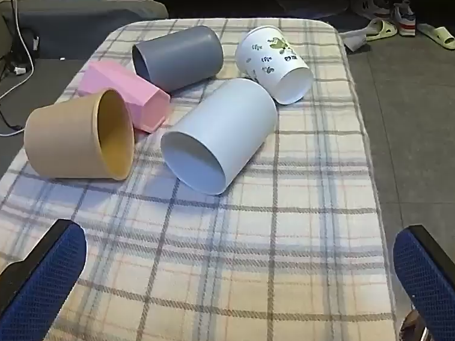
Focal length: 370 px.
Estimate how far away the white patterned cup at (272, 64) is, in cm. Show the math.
True size ≈ 10.0 cm
Edge pixels: (244, 36), (304, 96)
Size in pixels = √((304 − 244)² + (96 − 36)²) = 85 px
Depth = focal length × true size ÷ size in pixels = 370 × 10.0 ÷ 85 = 43.5 cm
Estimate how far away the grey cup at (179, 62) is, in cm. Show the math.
True size ≈ 7.1 cm
Edge pixels: (171, 33), (187, 87)
Size in pixels = √((187 − 171)² + (87 − 33)²) = 56 px
Depth = focal length × true size ÷ size in pixels = 370 × 7.1 ÷ 56 = 46.9 cm
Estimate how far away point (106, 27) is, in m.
0.931
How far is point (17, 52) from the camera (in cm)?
95.8
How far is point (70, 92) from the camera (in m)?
0.483
